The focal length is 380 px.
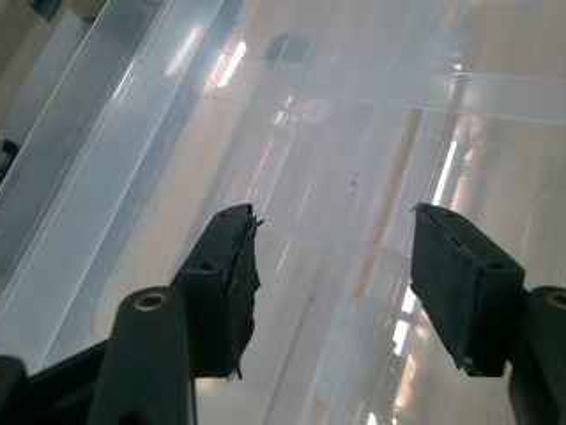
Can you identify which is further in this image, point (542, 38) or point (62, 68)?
point (62, 68)

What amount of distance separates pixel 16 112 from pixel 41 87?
150 millimetres

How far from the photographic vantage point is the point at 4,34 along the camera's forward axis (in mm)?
1074

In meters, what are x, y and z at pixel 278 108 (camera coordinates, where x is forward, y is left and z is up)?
(0.383, 0.004, 0.104)

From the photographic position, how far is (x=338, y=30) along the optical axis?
389mm

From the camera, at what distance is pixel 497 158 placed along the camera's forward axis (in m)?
0.28

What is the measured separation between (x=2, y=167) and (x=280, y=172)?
64.03 inches

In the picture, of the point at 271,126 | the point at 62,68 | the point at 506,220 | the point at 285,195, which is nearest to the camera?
the point at 506,220

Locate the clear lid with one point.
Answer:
[485, 98]

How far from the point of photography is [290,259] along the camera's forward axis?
32.2cm

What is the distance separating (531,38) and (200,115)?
319 mm

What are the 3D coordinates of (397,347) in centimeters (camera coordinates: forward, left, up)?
(26.8, -8.1, -9.6)

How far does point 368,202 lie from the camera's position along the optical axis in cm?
31.4

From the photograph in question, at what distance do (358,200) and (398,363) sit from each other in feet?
0.42

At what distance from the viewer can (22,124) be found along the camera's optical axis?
1608 millimetres

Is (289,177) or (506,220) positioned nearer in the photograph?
(506,220)

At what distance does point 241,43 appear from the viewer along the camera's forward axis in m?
0.44

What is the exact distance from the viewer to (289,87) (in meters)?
0.39
